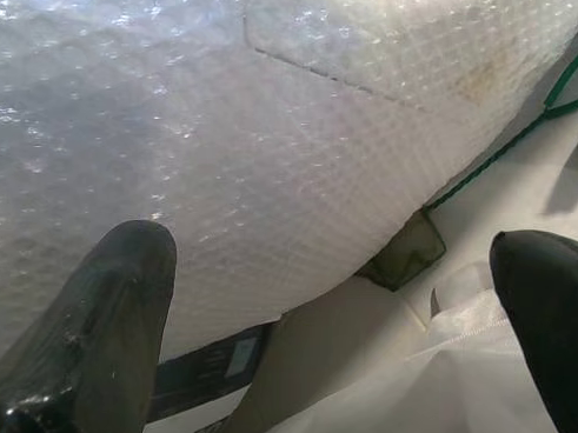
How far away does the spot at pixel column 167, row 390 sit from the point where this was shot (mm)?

~382 mm

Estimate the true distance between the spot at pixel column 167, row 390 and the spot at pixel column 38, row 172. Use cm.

~28.1 cm

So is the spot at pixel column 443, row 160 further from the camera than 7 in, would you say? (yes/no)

yes

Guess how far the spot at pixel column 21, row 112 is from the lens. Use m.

~0.130 m

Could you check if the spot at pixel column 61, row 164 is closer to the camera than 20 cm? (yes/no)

yes

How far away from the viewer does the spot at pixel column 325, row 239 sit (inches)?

~10.8 in

